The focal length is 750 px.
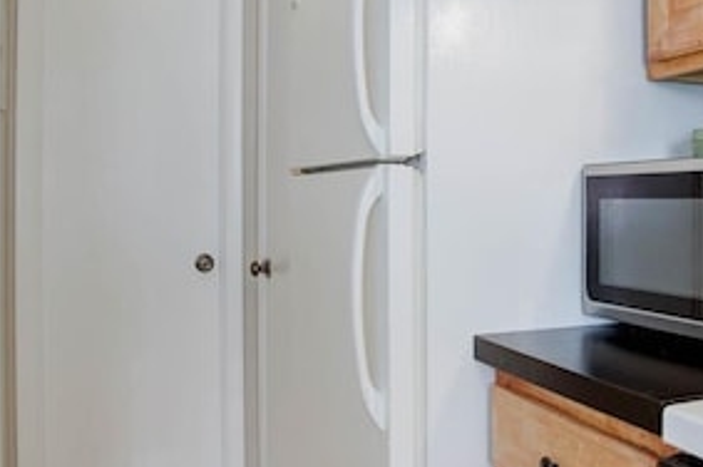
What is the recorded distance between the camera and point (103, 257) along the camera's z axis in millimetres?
3054

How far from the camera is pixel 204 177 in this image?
3.12m

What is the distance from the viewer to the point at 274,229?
259 centimetres

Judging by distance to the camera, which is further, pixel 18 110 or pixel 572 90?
pixel 18 110

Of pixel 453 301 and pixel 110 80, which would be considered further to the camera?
pixel 110 80

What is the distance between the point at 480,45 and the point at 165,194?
6.52 feet

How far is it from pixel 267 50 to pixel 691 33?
1979 mm

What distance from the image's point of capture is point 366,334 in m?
1.46

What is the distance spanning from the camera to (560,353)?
1.21 m

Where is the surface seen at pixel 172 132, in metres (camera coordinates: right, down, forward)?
(-0.67, -0.40, 3.08)

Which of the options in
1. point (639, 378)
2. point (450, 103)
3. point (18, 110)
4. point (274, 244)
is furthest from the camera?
point (18, 110)

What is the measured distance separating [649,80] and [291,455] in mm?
1339

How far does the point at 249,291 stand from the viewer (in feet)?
10.3

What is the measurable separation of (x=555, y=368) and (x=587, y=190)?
435 mm

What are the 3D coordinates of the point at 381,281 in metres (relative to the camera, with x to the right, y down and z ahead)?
(0.06, 0.09, 1.39)

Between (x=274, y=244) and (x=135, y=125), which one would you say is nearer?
(x=274, y=244)

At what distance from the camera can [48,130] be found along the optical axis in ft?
9.79

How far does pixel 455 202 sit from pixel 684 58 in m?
0.52

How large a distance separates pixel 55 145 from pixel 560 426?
2392mm

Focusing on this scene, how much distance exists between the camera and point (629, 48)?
145 centimetres

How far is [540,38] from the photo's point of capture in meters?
1.39

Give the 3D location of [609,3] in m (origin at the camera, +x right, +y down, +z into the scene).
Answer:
(0.52, -0.46, 1.43)

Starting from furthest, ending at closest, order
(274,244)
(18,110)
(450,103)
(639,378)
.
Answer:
(18,110) → (274,244) → (450,103) → (639,378)
